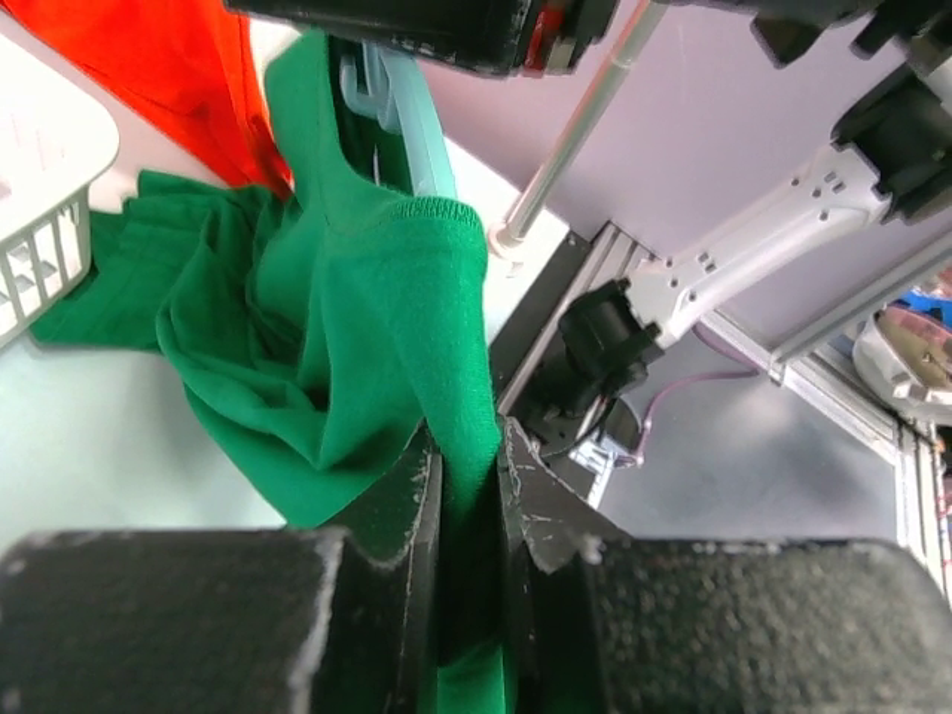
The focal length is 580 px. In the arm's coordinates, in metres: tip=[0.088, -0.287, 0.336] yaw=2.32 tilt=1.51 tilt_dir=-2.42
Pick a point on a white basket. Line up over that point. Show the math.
White basket: at (57, 133)
Spot straight below the gripper: (286, 647)
Error right in the picture ≈ -0.221 m
Error up in the picture ≈ 0.281 m
Picture right, in the arm's axes = (cos(yaw), sin(yaw)) = (cos(2.32), sin(2.32)) = (-0.681, 0.732)
Picture up, in the arm's axes = (-sin(yaw), cos(yaw)) = (-0.732, -0.681)
Move = error right * picture right + error up * picture up = -0.221 * (-0.681, 0.732) + 0.281 * (-0.732, -0.681) = (-0.055, -0.353) m
Goal = tip + move = (0.088, -0.287) + (-0.055, -0.353) = (0.033, -0.640) m
Distance to move = sqrt((-0.055)^2 + (-0.353)^2) = 0.357 m
Lined up already (within 0.02 m)? 0.357 >= 0.02, so no
